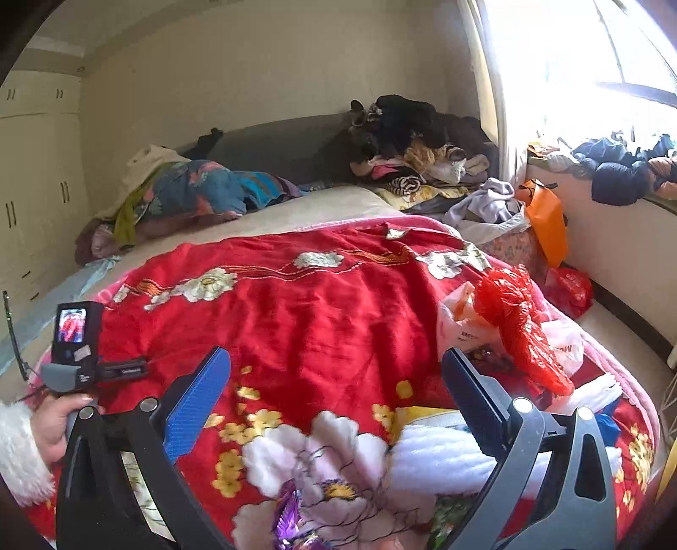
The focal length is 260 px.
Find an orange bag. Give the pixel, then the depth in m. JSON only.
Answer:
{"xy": [546, 220], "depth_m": 0.981}

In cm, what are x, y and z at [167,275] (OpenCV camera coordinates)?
(-39.2, -0.5, 51.1)

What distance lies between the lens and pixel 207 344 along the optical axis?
304mm

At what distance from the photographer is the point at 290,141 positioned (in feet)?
5.970

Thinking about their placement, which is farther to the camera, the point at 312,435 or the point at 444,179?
the point at 444,179

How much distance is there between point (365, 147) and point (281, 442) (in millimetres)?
1622

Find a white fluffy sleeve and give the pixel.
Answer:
[26, 449]

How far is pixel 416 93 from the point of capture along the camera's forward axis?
1.938m

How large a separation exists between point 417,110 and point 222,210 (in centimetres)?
131.3

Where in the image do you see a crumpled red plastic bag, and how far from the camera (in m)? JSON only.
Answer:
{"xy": [518, 322], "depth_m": 0.175}

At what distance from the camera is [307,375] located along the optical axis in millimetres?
236

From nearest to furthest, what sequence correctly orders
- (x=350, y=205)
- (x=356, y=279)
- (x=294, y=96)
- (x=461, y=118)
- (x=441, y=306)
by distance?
(x=441, y=306), (x=356, y=279), (x=350, y=205), (x=461, y=118), (x=294, y=96)

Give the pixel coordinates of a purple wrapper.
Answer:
(292, 516)

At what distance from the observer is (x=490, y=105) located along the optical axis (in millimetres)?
1233

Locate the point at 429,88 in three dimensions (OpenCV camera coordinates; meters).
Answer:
(0.908, -1.861, 1.926)

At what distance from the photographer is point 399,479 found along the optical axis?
128mm

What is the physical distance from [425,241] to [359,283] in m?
0.219

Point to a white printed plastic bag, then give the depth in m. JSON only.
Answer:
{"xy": [463, 328], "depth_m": 0.213}

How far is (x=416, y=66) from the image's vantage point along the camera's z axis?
1.810 m

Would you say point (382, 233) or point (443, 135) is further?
point (443, 135)

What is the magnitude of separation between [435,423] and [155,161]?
1667 mm

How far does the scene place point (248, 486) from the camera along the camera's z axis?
0.140 meters

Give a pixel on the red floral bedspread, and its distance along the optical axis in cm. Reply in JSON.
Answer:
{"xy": [322, 313], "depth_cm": 33.4}
